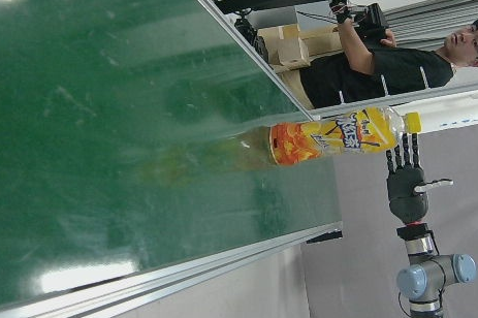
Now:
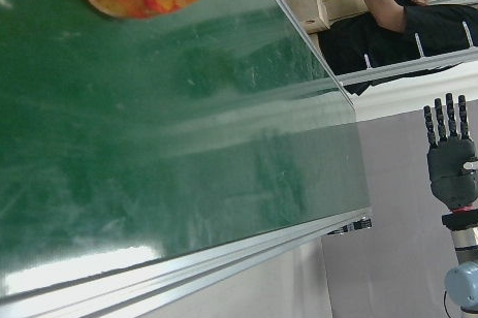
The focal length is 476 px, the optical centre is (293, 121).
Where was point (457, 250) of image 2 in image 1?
[410, 256]
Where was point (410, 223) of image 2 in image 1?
[375, 234]
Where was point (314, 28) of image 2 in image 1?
[296, 65]
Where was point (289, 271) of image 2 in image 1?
[275, 272]
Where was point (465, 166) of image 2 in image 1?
[415, 189]
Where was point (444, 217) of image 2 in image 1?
[398, 229]
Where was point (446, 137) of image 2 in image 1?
[402, 166]
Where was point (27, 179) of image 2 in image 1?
[206, 213]
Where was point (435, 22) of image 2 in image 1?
[398, 66]
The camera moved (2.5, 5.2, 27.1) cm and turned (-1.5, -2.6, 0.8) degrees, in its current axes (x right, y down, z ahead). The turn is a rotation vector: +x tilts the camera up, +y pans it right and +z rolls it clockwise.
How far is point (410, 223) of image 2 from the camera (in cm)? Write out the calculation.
Match in image 1: (375, 234)
Lens distortion: small
Corrected for the turn = (375, 234) rotated by (1.5, 2.6, -0.8) degrees = (398, 221)
Shift in x = 398 − 410 = -12 px
Pixels from centre = 398 − 293 = 105 px
Depth = (focal length × move right − pixels from centre × move ahead) ÷ shift = (476 × 2.5 − 105 × 27.1) ÷ (-12) = (1190 − 2845.5) ÷ (-12) = -1655.5 ÷ (-12) = 138.0 cm
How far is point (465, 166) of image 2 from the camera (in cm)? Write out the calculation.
Match in image 1: (415, 189)
Lens distortion: small
Corrected for the turn = (415, 189) rotated by (1.5, 2.6, -0.8) degrees = (439, 175)
Shift in x = 439 − 465 = -26 px
Pixels from centre = 439 − 293 = 146 px
Depth = (focal length × move right − pixels from centre × move ahead) ÷ shift = (476 × 2.5 − 146 × 27.1) ÷ (-26) = (1190 − 3956.6) ÷ (-26) = -2766.6 ÷ (-26) = 106.4 cm
